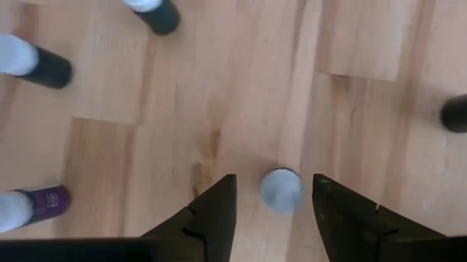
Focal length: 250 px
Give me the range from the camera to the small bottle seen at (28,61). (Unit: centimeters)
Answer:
11.9 centimeters
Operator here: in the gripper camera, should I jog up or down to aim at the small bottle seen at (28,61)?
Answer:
up
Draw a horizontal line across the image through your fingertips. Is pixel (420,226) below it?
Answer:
yes
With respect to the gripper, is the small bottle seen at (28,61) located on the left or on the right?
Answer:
left
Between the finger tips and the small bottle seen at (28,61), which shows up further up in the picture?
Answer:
the small bottle seen at (28,61)
